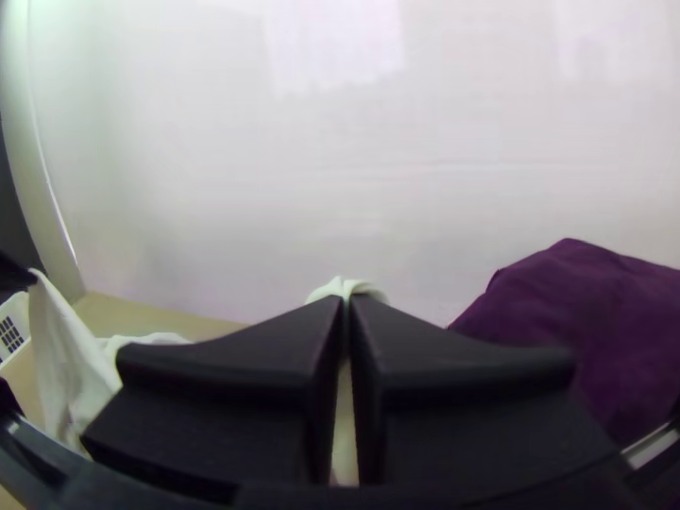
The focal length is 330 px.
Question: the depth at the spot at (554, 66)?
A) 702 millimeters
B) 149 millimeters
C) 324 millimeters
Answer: C) 324 millimeters

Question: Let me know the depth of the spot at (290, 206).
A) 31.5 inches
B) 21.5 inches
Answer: B) 21.5 inches

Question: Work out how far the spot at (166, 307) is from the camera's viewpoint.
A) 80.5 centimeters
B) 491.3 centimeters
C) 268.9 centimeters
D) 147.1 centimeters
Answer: A) 80.5 centimeters

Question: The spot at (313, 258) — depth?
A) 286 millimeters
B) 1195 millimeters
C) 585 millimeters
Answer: C) 585 millimeters

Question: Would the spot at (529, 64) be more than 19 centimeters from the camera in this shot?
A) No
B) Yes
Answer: B) Yes

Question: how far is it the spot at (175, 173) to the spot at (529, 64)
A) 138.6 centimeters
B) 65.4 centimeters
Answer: B) 65.4 centimeters

